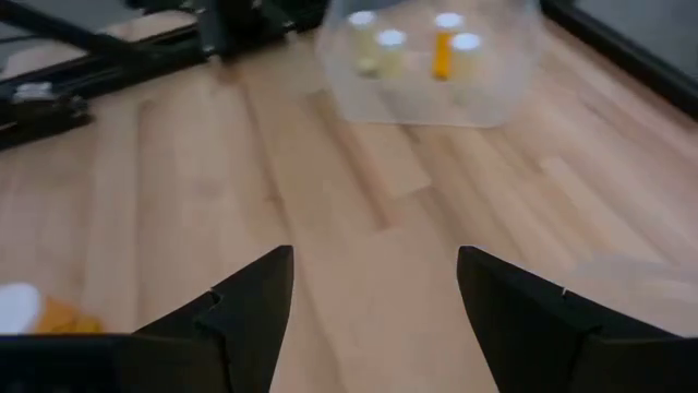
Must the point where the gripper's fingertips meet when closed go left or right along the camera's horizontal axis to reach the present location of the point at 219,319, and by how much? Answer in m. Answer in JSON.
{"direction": "left", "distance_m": 0.033}

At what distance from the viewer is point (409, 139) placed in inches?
14.16

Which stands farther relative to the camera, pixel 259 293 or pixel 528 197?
pixel 528 197

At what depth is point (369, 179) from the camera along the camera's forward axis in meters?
0.34

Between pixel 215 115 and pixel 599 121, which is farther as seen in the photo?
pixel 215 115

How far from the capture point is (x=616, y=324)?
6.0 cm

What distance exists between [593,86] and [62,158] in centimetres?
59.7

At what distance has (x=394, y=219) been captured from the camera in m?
0.31

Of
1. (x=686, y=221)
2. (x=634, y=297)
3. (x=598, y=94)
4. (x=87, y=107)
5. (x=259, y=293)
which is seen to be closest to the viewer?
(x=259, y=293)

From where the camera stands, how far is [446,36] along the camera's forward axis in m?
0.36

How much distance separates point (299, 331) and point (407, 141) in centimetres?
20.6

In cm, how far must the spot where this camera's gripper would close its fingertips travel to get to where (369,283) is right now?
17.6

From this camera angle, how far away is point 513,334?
0.08 meters

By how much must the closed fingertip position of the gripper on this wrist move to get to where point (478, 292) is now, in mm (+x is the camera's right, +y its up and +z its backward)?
(24, -6, 17)

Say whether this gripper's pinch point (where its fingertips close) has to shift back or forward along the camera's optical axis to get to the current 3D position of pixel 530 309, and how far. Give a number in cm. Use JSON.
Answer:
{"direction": "back", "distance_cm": 3.8}

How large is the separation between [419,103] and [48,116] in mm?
429

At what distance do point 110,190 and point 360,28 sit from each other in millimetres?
313

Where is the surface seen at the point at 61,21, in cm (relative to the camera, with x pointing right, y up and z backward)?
(-32.3, 20.1, -39.9)

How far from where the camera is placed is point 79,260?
324mm

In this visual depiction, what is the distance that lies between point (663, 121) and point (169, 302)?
48.1 cm

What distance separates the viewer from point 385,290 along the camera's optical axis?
0.898 ft

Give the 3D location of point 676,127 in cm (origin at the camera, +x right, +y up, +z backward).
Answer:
(31.3, 6.8, -33.4)

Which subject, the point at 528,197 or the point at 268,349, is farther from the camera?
the point at 528,197

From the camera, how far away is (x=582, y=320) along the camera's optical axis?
0.06 metres

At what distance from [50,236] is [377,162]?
32.8cm

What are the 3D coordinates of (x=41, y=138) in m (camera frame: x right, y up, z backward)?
(-0.370, 0.073, -0.426)

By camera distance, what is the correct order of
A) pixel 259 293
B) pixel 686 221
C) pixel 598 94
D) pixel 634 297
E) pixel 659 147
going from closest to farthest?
pixel 259 293 < pixel 634 297 < pixel 686 221 < pixel 659 147 < pixel 598 94
